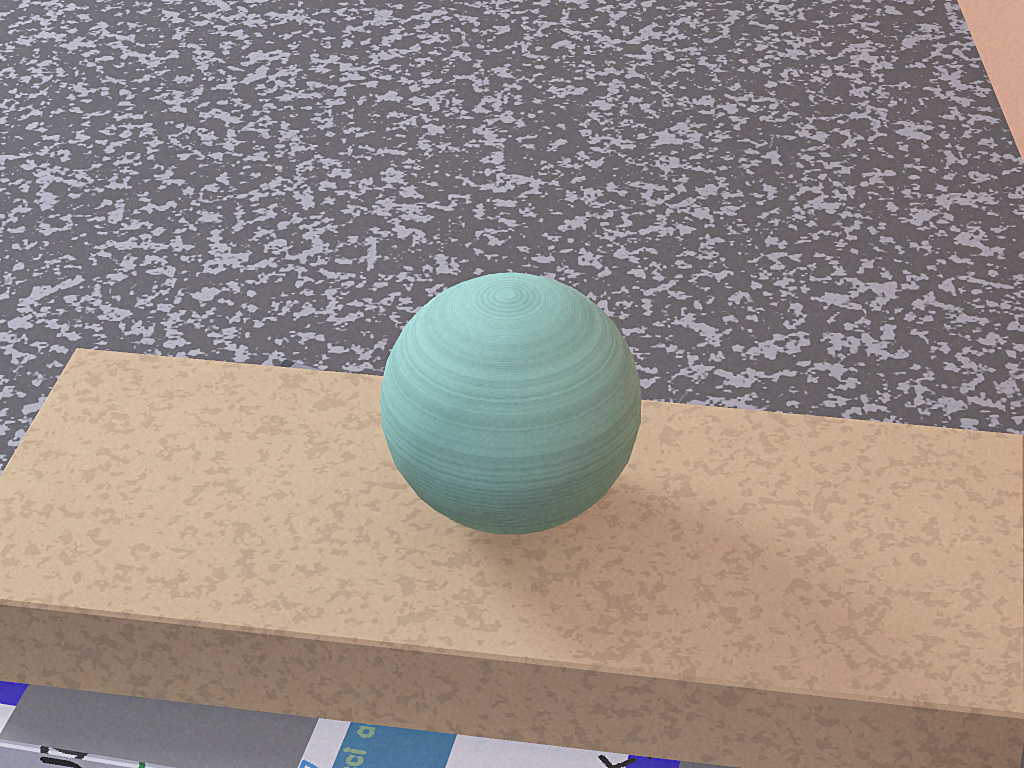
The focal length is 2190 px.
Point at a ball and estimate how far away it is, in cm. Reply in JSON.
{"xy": [510, 403], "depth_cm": 43.1}
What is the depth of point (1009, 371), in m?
0.668
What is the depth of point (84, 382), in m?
0.515
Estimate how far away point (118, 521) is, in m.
0.473
